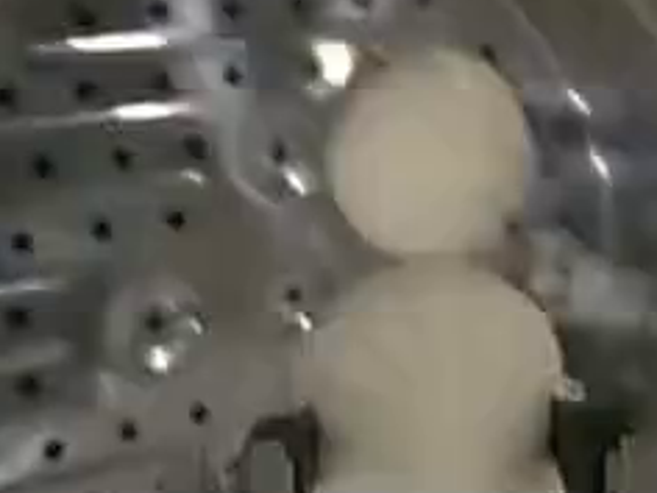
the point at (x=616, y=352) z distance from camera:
0.34 m
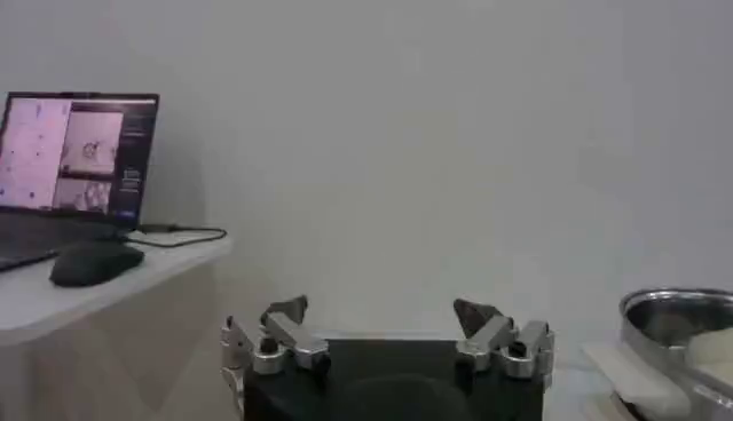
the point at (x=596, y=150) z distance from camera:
0.61 m
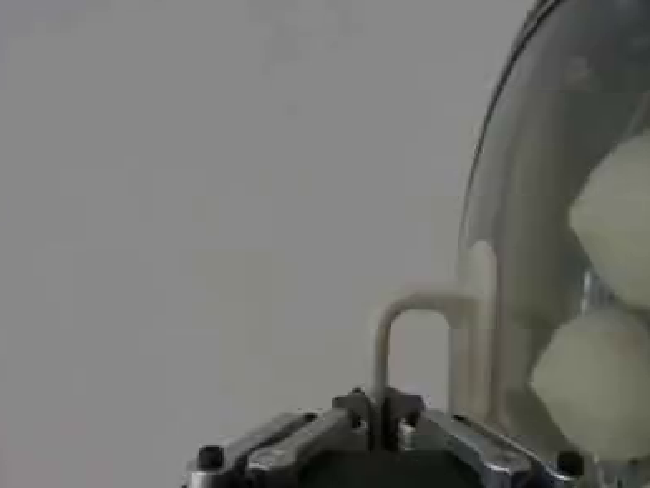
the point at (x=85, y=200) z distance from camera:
0.52 m
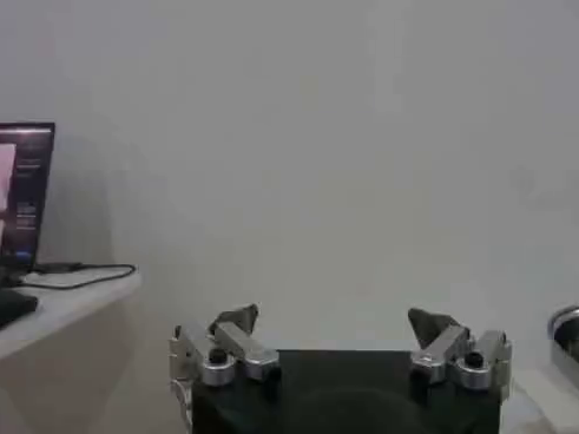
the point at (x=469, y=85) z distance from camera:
0.59 m
